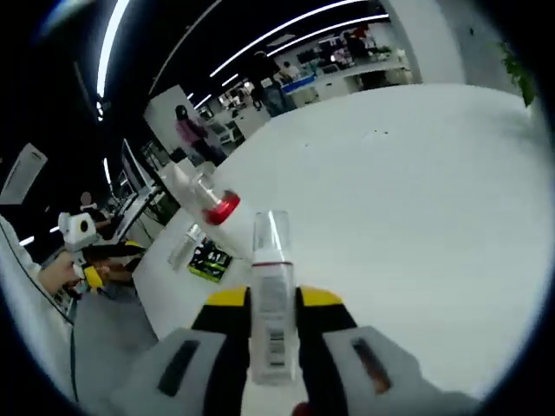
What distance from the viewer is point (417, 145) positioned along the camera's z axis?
0.265 m

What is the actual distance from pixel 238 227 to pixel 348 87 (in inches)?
90.66

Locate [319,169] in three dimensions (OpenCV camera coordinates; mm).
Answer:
(92, -79, 371)

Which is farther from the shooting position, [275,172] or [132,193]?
[132,193]

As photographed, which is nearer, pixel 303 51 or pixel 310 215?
pixel 310 215

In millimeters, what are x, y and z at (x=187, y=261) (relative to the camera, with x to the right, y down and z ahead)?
(-197, 122, 362)

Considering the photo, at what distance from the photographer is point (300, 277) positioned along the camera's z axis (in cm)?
21.3

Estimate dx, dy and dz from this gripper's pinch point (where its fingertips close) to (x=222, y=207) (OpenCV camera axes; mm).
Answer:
(-59, -55, 30)

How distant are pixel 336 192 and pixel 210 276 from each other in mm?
258

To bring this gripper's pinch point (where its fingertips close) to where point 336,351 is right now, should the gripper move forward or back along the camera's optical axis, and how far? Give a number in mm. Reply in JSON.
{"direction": "back", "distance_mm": 81}

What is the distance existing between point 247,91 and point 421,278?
536.5cm

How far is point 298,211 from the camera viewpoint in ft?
1.003

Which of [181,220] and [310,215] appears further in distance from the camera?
[181,220]

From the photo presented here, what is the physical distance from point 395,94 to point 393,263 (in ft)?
2.369

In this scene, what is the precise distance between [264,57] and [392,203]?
96.63 inches

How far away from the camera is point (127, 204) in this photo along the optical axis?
115.7cm

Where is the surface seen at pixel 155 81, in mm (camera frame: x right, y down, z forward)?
(-2662, -2799, 2629)

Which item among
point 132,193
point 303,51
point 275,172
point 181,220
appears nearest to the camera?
point 275,172

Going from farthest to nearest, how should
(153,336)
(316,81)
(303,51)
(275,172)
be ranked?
(303,51), (316,81), (275,172), (153,336)

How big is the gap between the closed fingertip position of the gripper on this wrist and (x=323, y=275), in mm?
89

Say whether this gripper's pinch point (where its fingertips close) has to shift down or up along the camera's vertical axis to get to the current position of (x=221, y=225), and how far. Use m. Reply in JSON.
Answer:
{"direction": "up", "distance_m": 0.038}

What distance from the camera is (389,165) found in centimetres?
27.1

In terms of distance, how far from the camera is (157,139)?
12.856 feet

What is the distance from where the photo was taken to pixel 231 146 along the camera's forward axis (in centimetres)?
343.4

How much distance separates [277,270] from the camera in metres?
0.103

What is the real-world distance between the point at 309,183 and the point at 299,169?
0.234 feet

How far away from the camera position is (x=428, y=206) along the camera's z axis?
178mm
